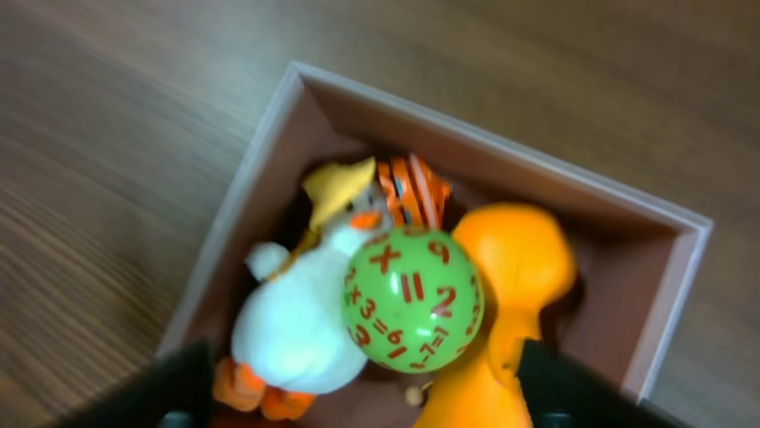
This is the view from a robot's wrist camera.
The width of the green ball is 0.064 metres.
